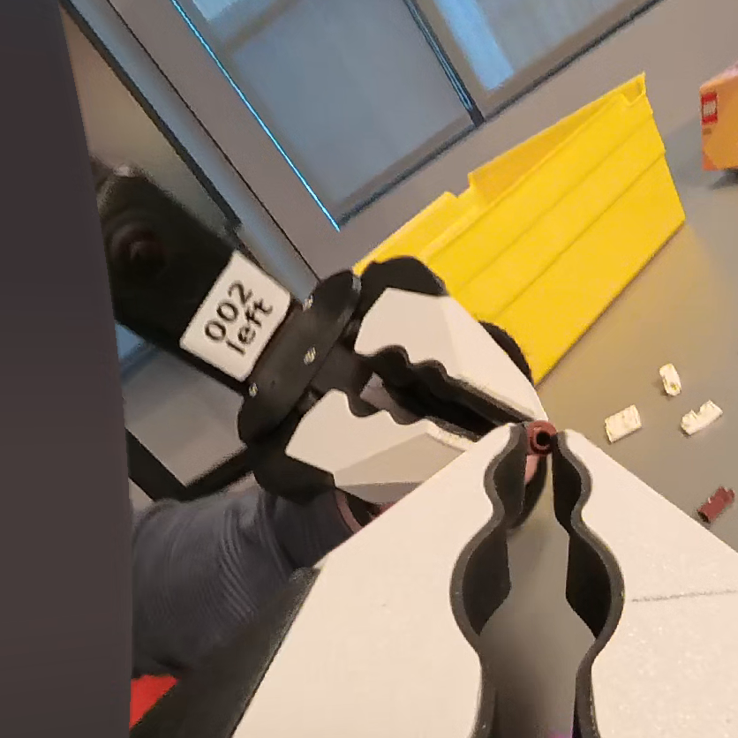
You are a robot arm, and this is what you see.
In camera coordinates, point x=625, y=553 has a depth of 9.1 centimetres.
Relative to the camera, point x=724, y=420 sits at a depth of 26.9 centimetres.
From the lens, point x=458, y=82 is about 298.0 centimetres away.
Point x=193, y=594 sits 35.8 centimetres from the camera.
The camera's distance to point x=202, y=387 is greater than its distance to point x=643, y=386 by 289.2 centimetres.
